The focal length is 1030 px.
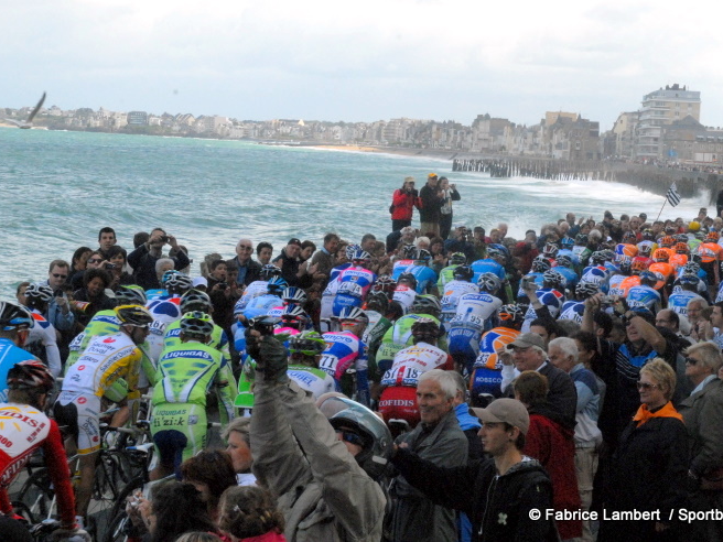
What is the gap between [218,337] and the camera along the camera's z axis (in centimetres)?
818

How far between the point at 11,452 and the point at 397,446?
77.3 inches

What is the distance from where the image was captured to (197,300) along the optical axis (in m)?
8.56

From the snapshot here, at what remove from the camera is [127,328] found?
7.69m

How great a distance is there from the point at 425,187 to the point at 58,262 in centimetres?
1248

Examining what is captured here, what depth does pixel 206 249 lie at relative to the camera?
4010cm

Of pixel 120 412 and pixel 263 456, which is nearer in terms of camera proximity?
pixel 263 456

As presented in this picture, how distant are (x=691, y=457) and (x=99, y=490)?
421cm

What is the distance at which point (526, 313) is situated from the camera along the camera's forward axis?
34.5 feet

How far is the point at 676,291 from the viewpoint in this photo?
1278 centimetres

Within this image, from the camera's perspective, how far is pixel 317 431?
13.5 ft

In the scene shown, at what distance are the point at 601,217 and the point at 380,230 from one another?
16436 mm

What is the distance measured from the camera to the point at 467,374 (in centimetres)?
1041

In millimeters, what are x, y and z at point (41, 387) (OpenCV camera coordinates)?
(-1711, 622, 5548)

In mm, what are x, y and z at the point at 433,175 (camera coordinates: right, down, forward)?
(1465, -1935, 20932)

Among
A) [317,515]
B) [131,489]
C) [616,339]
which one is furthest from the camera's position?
[616,339]

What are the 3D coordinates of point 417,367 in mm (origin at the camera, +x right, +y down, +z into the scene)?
(390, 676, 7237)

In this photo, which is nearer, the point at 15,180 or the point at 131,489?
the point at 131,489

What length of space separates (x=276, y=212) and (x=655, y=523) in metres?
56.2

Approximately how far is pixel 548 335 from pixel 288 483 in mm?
4448

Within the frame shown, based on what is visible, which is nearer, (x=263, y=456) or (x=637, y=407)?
(x=263, y=456)

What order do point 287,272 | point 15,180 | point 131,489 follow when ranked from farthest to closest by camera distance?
point 15,180 → point 287,272 → point 131,489

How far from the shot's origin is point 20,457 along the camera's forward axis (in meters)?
5.29
